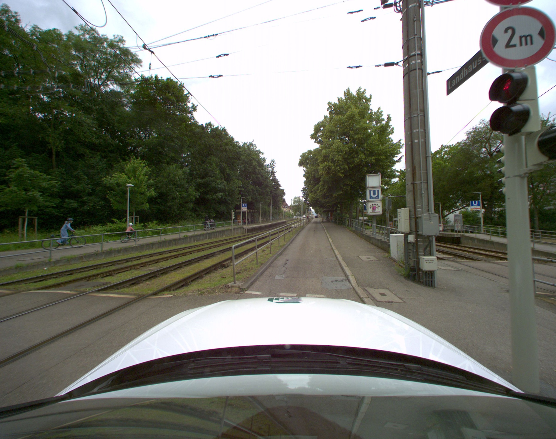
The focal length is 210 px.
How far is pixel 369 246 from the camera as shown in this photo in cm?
987

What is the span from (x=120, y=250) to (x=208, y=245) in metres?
6.33

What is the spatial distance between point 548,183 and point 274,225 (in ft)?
136

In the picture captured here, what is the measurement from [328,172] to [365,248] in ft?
34.2

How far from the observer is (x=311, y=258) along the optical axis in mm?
7912

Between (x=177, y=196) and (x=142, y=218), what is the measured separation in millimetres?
5800

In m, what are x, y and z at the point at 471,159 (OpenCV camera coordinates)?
(28.29, -8.72, 31.10)

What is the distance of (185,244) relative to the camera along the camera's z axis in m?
16.9

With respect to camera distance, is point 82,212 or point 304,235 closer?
point 304,235

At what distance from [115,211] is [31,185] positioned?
7.69 m

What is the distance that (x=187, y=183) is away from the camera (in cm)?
2768

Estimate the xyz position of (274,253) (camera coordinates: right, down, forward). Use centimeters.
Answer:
(-29, 144, 864)

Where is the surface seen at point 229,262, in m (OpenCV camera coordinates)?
(-2.17, 1.81, 8.66)

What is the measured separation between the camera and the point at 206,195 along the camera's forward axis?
32.6 metres

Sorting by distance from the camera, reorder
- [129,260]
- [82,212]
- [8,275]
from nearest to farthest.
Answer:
[8,275] → [129,260] → [82,212]

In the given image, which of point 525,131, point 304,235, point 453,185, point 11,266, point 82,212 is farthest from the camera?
point 453,185

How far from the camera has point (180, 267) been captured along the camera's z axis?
8180mm

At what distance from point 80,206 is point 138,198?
19.4ft

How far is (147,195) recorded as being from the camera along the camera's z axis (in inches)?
727

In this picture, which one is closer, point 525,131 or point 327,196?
point 525,131

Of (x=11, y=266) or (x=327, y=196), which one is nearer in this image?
(x=11, y=266)

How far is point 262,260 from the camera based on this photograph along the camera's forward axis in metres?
7.24

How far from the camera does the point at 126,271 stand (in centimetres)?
783
